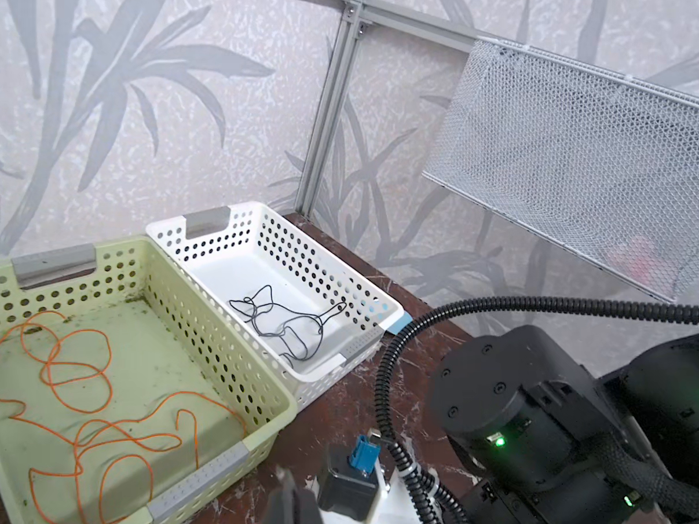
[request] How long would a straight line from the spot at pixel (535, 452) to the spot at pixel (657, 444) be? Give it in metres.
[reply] roughly 0.061 m
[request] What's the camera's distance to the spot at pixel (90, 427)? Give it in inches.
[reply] roughly 12.9 in
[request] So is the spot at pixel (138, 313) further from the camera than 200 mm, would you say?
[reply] yes
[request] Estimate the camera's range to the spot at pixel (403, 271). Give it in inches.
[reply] roughly 32.1 in
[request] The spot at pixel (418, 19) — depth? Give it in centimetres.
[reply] roughly 66.9 cm
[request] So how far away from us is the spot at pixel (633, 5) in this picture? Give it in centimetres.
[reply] roughly 55.9 cm
